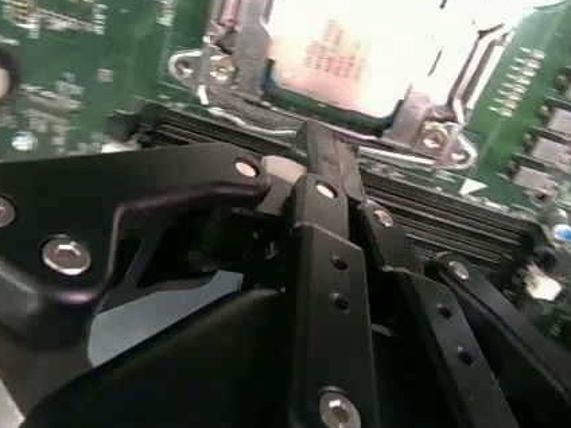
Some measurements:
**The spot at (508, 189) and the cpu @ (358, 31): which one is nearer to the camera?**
the cpu @ (358, 31)

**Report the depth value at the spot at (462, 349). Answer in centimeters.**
8.9 cm

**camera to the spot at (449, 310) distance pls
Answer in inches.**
3.9 in

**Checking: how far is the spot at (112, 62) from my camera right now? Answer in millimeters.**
172 mm

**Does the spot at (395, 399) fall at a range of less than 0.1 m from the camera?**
yes

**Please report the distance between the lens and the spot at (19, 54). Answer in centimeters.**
17.5 cm

